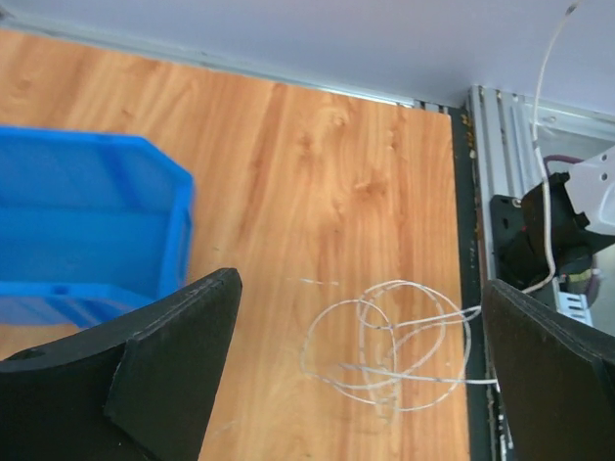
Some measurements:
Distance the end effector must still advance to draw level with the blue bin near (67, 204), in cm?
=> 21.7 centimetres.
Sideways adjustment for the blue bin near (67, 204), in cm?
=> 31.3 centimetres left.
